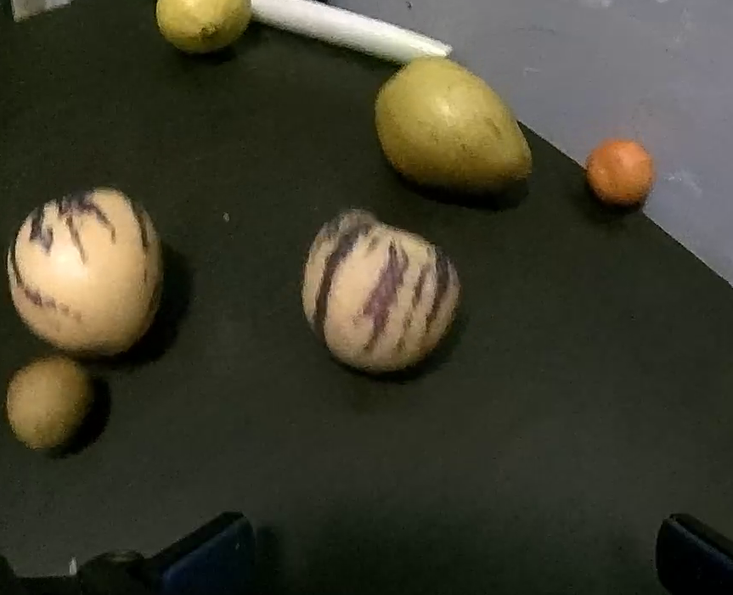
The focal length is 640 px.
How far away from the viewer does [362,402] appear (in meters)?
0.21

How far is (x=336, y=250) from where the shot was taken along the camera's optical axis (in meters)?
0.19

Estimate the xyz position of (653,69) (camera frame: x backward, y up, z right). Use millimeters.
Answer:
(-263, 112, 131)

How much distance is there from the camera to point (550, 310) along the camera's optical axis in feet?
0.81

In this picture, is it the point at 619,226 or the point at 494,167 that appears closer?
the point at 494,167

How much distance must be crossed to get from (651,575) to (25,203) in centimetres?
29.5

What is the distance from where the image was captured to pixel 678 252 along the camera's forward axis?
0.928 ft

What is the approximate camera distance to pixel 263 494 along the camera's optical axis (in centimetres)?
18.5

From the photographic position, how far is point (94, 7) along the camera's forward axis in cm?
39.3

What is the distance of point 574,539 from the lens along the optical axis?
18.2 cm

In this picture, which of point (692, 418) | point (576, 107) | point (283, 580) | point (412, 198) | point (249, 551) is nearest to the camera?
point (249, 551)

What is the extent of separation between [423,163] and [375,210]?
3.0 cm

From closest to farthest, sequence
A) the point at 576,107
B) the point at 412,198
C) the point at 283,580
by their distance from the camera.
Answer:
1. the point at 283,580
2. the point at 412,198
3. the point at 576,107

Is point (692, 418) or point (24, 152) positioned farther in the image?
point (24, 152)

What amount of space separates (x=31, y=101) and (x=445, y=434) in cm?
29.1

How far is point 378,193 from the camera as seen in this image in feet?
0.92

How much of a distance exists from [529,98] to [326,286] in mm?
205

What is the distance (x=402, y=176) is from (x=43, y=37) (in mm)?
277

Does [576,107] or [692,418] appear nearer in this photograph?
[692,418]

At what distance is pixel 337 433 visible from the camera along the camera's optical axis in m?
0.20

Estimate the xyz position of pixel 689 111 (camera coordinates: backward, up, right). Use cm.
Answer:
(-25.8, 9.1, 14.7)

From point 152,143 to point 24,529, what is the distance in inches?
7.49

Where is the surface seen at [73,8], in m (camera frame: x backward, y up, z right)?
(-0.391, 0.213, -0.219)
